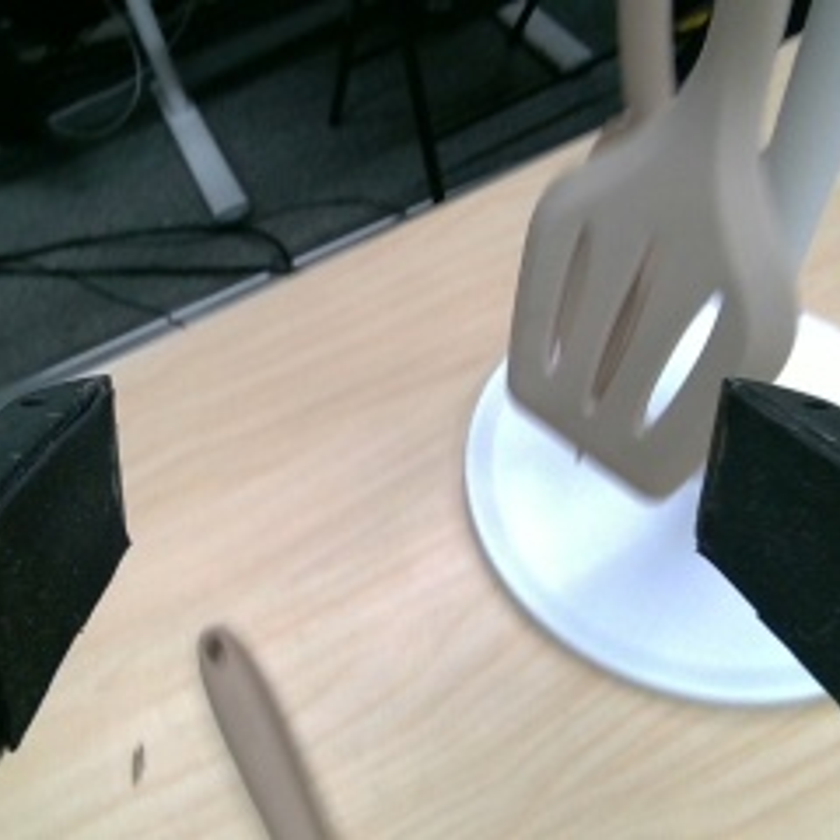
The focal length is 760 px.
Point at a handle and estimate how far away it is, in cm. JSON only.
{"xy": [246, 712], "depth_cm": 30.7}
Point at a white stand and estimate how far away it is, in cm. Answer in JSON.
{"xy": [603, 568], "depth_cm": 32.3}
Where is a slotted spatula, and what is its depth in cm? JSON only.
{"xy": [670, 229], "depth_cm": 19.6}
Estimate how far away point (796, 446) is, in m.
0.087
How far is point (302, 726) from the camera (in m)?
0.316
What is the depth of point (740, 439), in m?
0.097
